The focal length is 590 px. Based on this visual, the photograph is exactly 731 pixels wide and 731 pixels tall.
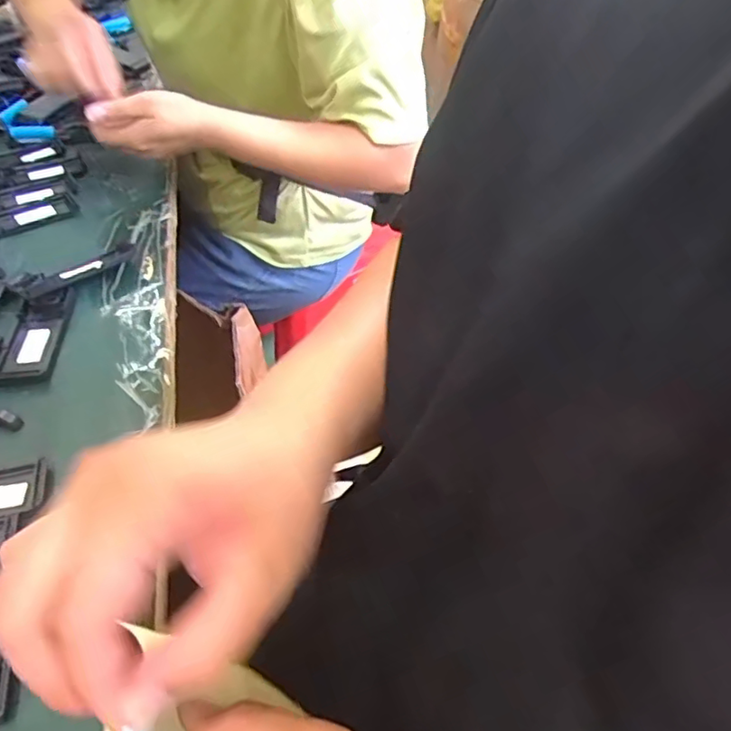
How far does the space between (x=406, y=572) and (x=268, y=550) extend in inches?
3.20

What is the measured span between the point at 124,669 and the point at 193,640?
0.073ft

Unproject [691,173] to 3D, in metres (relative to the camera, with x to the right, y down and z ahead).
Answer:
(0.096, -0.057, 0.175)

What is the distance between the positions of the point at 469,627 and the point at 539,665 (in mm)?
36

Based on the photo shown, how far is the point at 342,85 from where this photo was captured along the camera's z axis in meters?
0.61

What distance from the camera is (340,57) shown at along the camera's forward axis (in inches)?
23.30

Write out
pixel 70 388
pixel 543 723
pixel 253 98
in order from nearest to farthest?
pixel 543 723 < pixel 70 388 < pixel 253 98

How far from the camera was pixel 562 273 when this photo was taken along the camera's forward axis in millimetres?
204

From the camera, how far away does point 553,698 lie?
0.679 feet

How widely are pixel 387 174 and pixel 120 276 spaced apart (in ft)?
1.04

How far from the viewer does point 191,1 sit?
65.3cm

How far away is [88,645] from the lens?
0.606 feet

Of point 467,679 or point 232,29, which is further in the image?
point 232,29

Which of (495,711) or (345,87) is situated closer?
(495,711)

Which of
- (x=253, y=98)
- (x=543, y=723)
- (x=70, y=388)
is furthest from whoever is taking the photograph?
(x=253, y=98)

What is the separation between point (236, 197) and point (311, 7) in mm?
327

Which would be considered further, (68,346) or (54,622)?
(68,346)

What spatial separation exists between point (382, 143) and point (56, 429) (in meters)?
0.42

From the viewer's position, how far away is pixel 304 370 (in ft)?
1.00

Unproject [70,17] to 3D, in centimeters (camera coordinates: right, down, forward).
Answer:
(-29.5, -34.7, 60.8)

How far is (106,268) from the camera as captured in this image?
0.52 meters

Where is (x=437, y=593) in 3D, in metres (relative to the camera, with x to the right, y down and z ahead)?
(0.032, 0.100, 0.253)

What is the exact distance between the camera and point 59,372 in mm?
445
